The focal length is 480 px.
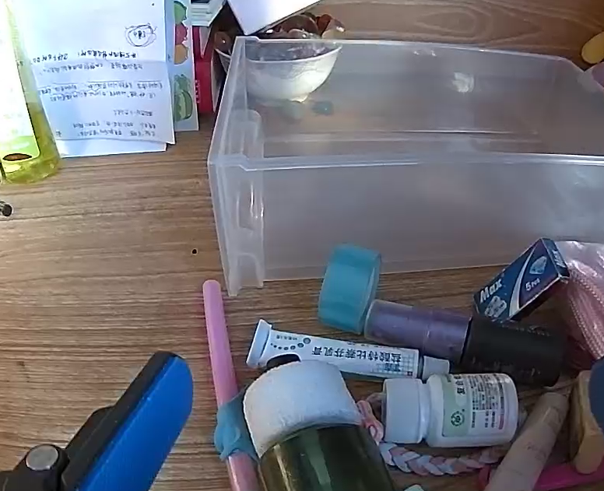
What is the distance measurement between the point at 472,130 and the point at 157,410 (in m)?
0.34

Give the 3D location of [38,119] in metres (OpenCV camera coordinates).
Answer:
(-0.188, -0.083, 0.290)

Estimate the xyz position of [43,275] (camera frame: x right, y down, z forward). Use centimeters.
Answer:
(-15.0, 1.9, 24.6)

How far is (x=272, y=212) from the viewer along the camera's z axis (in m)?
0.21

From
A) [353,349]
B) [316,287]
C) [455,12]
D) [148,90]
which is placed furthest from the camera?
[455,12]

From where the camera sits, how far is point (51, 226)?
278mm

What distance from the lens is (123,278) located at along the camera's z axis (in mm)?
247

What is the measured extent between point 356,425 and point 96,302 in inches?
6.01

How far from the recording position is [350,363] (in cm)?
19.3

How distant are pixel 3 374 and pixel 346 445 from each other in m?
0.17

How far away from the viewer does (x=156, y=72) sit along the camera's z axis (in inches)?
11.49

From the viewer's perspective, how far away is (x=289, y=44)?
1.016ft

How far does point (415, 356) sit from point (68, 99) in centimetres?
29.0

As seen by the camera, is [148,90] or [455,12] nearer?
[148,90]

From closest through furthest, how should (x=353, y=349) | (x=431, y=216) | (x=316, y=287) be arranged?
(x=353, y=349), (x=431, y=216), (x=316, y=287)

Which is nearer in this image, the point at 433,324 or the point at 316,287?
the point at 433,324

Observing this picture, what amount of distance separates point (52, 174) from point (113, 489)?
30.4 centimetres

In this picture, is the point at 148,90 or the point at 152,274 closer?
the point at 152,274

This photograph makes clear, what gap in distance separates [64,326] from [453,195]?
0.20 metres

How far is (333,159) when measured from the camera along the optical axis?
0.640 feet

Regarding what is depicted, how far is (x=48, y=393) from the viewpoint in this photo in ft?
0.63

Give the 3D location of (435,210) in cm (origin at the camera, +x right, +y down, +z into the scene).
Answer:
(6.2, -1.6, 21.7)

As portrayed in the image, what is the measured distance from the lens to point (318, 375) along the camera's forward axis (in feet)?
0.54
